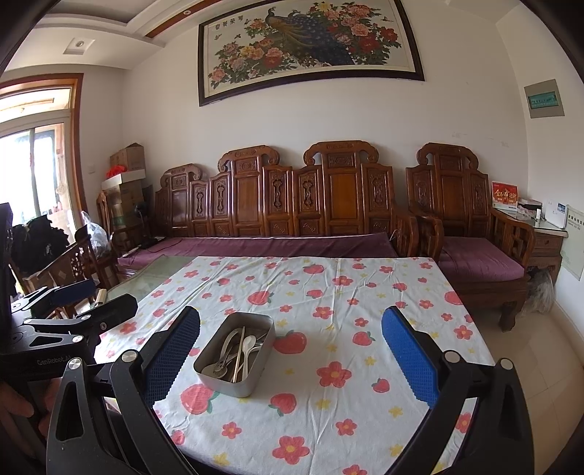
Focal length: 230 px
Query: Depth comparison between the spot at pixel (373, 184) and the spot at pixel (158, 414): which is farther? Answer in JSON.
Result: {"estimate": "spot at pixel (373, 184)"}
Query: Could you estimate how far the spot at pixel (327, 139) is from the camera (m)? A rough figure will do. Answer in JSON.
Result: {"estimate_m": 1.5}
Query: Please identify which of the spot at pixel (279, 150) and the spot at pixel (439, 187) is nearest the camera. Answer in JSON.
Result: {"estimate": "spot at pixel (439, 187)"}
